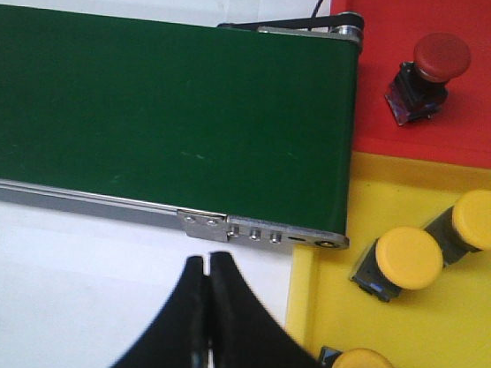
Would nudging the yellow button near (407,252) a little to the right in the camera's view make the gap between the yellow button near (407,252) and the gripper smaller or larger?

larger

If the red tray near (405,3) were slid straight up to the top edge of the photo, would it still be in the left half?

no

